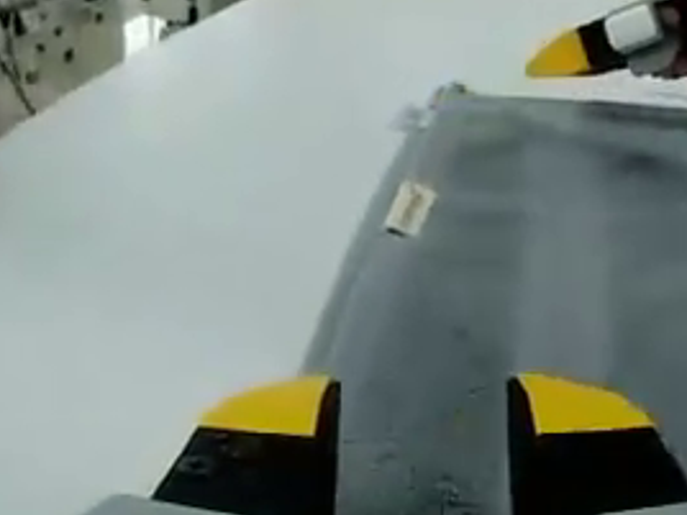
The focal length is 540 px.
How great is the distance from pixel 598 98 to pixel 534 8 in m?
0.343

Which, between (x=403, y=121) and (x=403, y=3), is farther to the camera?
(x=403, y=3)

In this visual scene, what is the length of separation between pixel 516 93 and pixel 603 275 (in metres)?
0.224

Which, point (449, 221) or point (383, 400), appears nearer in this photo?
point (383, 400)

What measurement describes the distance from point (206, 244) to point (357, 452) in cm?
12.3

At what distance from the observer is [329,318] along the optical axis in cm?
21.3

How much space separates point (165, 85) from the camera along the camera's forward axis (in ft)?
1.277

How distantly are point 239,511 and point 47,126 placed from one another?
33.8cm

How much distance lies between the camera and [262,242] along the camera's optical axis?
0.248 metres

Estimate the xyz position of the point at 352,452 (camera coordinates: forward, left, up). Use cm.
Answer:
(16.5, -0.1, -6.2)

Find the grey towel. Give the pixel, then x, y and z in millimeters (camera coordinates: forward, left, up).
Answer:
(672,280), at (223, -152, -17)

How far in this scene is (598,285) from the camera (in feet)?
0.734

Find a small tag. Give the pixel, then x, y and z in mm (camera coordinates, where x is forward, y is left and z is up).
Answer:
(408, 211), at (269, -32, 23)

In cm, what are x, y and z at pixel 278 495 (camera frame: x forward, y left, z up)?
(8.0, 1.2, -3.8)

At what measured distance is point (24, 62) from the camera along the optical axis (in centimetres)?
245.2

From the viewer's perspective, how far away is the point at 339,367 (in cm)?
19.2

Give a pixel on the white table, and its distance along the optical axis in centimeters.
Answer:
(80, 280), 22.1 centimeters

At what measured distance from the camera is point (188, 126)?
1.106 feet

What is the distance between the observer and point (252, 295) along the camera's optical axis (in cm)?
22.1
